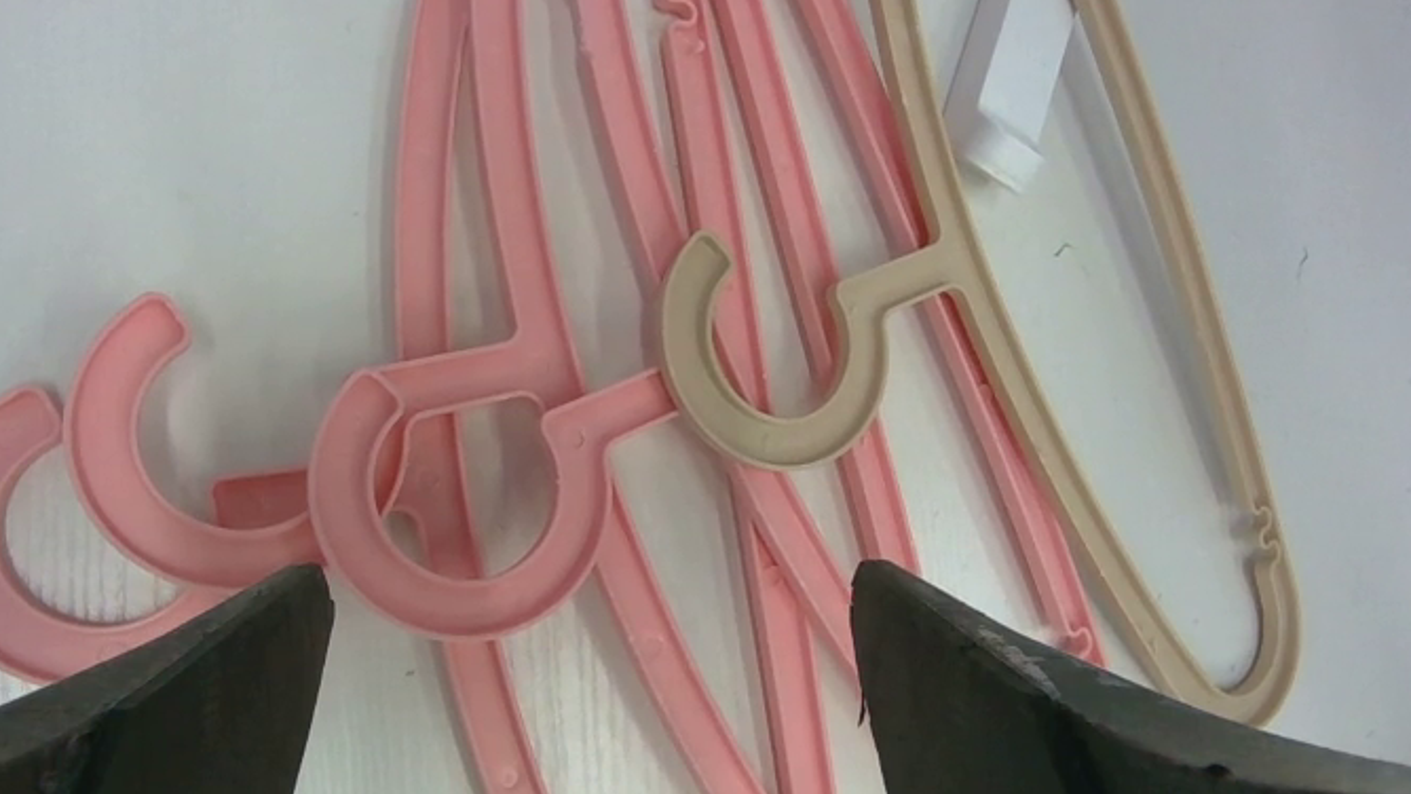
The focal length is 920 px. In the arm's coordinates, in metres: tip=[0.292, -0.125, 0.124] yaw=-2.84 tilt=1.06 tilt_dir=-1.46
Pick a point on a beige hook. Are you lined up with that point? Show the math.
Beige hook: at (774, 442)
Spot straight below the gripper: (476, 590)
Offset right in the picture ≈ 0.089 m
Offset up in the picture ≈ 0.043 m
Picture right, in the arm's axes = (cos(yaw), sin(yaw)) = (cos(-2.84), sin(-2.84)) = (-0.955, -0.297)
Picture up, in the arm's axes = (-sin(yaw), cos(yaw)) = (0.297, -0.955)
Move = offset right * picture right + offset up * picture up = 0.089 * (-0.955, -0.297) + 0.043 * (0.297, -0.955) = (-0.072, -0.067) m
Goal = tip + move = (0.292, -0.125) + (-0.072, -0.067) = (0.220, -0.192) m
Length of the move = sqrt((-0.072)^2 + (-0.067)^2) = 0.098 m
Lined up (within 0.02 m)? 0.098 >= 0.02, so no
